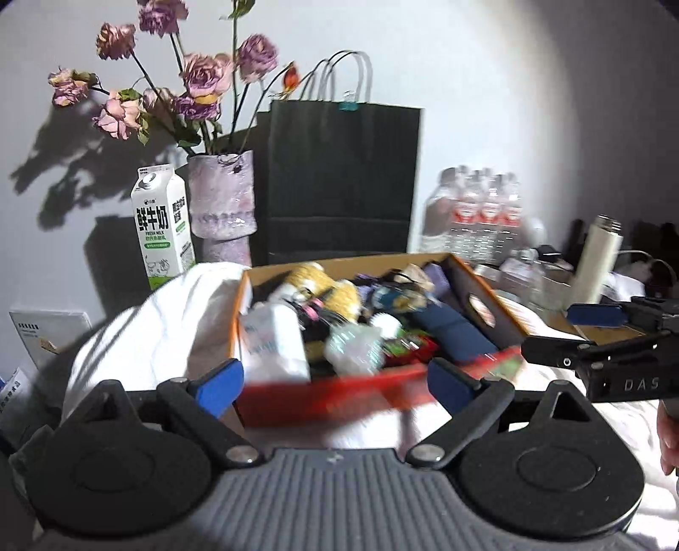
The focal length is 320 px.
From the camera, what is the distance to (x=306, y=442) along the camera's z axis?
283 mm

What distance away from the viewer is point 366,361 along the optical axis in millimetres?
300

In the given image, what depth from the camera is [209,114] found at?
1.184 ft

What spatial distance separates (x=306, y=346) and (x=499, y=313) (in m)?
0.243

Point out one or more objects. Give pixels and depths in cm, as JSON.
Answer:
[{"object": "milk carton", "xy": [161, 225], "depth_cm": 43.3}, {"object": "yellow plush toy", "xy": [327, 284], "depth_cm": 39.9}, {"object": "cardboard box", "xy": [480, 293], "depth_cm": 40.2}, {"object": "white tissue pack", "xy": [276, 339], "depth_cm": 29.9}, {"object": "navy pouch", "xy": [450, 329], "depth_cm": 35.6}, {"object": "white towel", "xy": [161, 322], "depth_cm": 34.0}]

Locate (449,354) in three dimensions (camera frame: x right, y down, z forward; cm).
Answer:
(12.1, 7.6, 32.4)

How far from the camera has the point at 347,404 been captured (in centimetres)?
28.1

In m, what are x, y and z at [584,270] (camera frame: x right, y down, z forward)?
(0.468, -0.027, 0.467)

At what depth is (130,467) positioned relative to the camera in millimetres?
46

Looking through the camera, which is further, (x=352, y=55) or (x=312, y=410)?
(x=352, y=55)

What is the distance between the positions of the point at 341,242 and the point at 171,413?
0.486m

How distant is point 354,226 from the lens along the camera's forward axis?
534 mm

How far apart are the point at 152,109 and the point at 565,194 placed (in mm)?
924

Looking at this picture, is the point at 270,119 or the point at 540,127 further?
the point at 540,127

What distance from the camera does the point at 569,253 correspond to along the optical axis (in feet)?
2.361

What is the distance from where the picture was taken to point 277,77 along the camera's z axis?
47.7cm

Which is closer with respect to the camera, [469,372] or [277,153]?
[469,372]

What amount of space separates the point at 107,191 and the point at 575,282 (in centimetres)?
99.4
